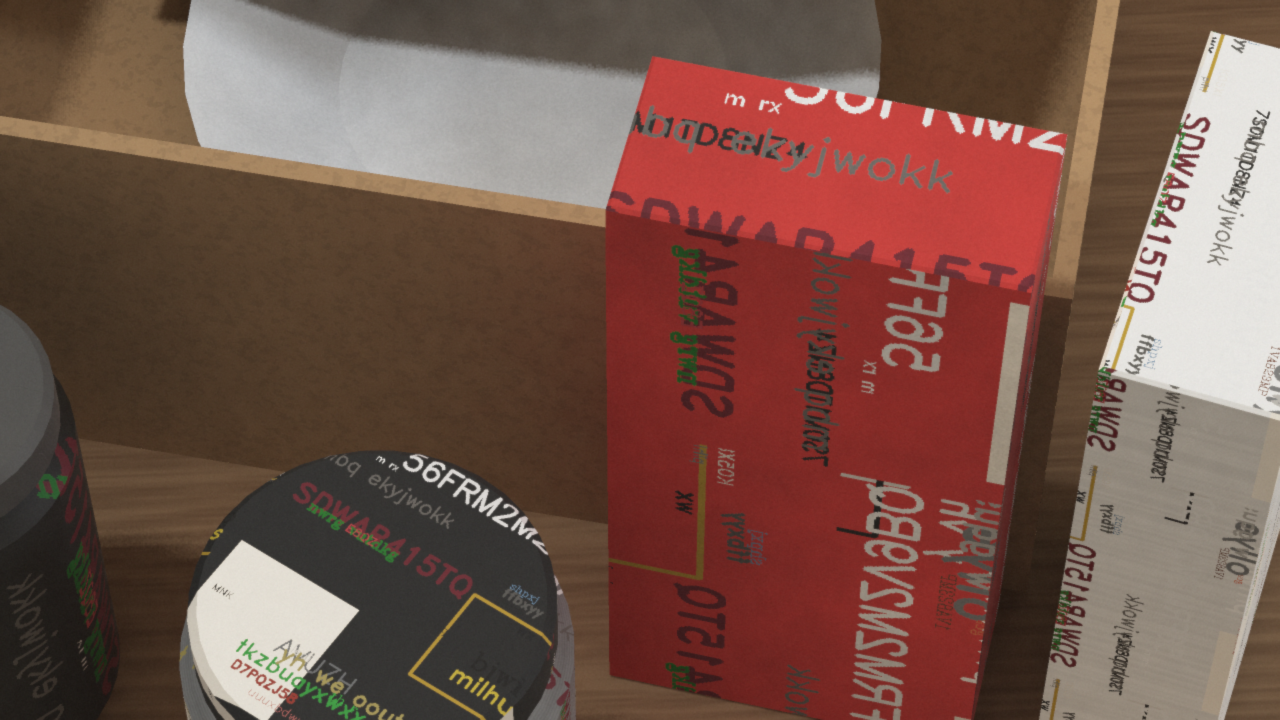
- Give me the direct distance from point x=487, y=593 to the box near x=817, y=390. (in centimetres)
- 8.0 cm
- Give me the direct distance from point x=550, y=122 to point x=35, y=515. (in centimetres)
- 22.5 cm
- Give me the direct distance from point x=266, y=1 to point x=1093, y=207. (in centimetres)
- 21.9 cm
